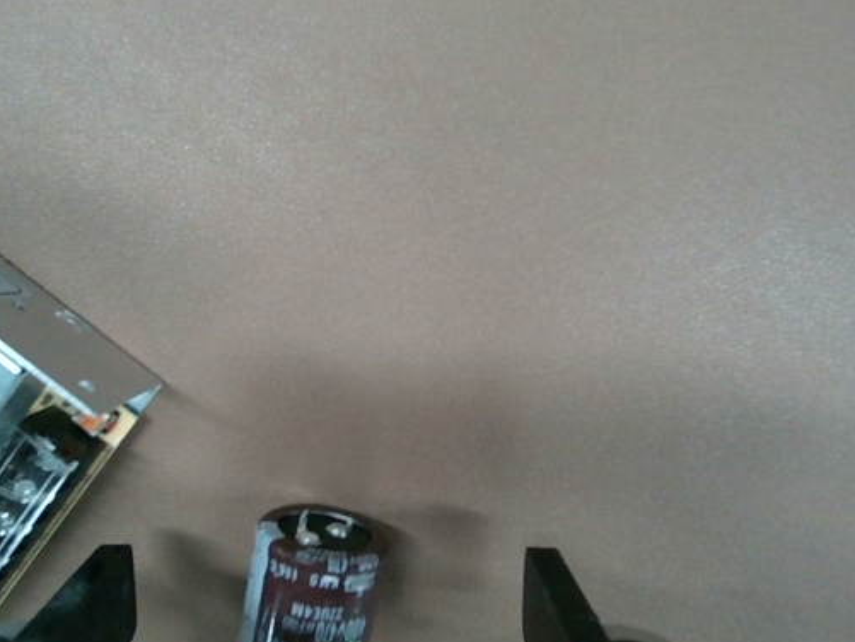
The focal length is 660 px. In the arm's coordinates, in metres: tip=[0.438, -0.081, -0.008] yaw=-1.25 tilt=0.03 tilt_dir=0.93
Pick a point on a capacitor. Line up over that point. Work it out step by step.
Capacitor: pixel (309, 603)
Going straight down, the gripper lands at: (329, 583)
Error right in the image: about -0.002 m
Error up in the image: about 0.007 m (measured in the arm's xy plane; from this camera angle, the point appears below the landing spot)
Image right, in the arm's axes = (cos(yaw), sin(yaw)) = (cos(-1.25), sin(-1.25)) = (0.315, -0.949)
Image up, in the arm's axes = (-sin(yaw), cos(yaw)) = (0.949, 0.315)
Move = error right * image right + error up * image up = -0.002 * (0.315, -0.949) + 0.007 * (0.949, 0.315) = (0.006, 0.004) m
New position = tip + move = (0.438, -0.081) + (0.006, 0.004) = (0.444, -0.077) m
Distance to move = sqrt(0.006^2 + 0.004^2) = 0.007 m
Lined up to begin with (within 0.02 m)? 0.007 < 0.02, so yes
